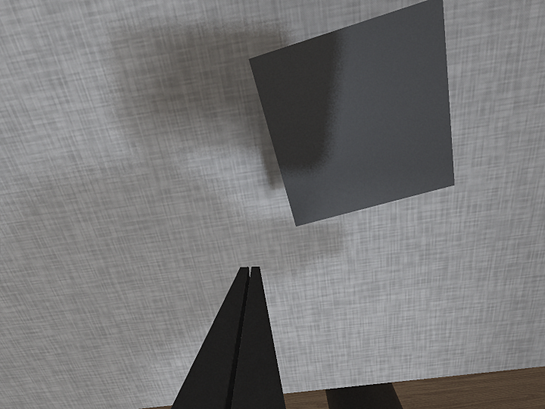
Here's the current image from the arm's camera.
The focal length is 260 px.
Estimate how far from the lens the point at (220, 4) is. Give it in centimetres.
About 11.8 centimetres

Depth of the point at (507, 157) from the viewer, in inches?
About 5.5 inches

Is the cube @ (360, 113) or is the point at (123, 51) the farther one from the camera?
The point at (123, 51)

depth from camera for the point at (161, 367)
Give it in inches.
About 7.5 inches

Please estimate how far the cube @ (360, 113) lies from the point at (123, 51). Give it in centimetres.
About 11.6 centimetres

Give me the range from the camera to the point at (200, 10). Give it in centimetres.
About 11.9 centimetres

